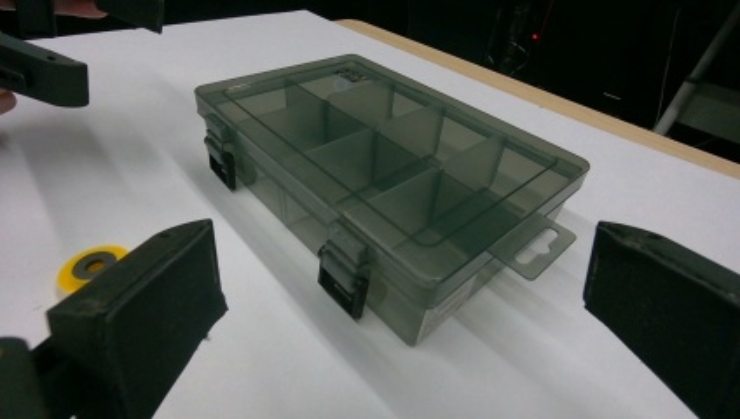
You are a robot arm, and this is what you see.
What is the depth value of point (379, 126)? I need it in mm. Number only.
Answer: 222
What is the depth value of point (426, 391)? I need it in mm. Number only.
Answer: 148
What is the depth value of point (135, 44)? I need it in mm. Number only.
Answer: 413
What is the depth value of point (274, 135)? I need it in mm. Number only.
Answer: 199
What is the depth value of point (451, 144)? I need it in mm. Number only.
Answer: 264
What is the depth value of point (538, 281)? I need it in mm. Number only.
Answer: 195
